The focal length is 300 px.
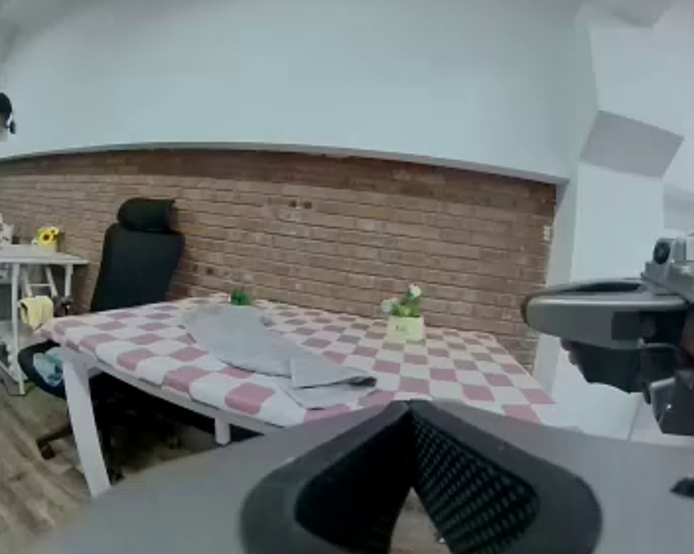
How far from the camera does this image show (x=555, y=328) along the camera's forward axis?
0.17 meters

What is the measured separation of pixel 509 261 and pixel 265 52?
4.858 ft

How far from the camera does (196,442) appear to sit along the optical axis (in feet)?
4.60

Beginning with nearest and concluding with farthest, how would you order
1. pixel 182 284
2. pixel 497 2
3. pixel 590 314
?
pixel 590 314
pixel 497 2
pixel 182 284

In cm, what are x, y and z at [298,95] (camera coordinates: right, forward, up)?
(-23.2, 115.9, 77.2)

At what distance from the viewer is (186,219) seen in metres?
1.48

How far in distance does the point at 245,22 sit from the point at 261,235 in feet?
3.66

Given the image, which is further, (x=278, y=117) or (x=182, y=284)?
(x=182, y=284)

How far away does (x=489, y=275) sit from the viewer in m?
1.14

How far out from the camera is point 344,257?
128.2 centimetres

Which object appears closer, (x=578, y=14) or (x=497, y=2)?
(x=578, y=14)

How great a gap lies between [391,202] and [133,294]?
1.29 m

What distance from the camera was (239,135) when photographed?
1.24 metres

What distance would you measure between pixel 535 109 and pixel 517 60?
0.809 feet

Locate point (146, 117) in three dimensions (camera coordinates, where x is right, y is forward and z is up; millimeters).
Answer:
(-1119, 1382, 825)

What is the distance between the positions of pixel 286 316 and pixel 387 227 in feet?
1.77

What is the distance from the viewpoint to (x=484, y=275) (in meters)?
1.14

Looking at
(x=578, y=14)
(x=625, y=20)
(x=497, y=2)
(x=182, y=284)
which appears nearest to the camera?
(x=625, y=20)

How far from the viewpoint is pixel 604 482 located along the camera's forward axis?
44mm

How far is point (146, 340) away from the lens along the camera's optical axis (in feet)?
2.21

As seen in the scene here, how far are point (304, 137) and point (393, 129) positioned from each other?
1.207 ft

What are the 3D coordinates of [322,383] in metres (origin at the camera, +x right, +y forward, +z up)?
(-0.052, 0.592, -0.213)
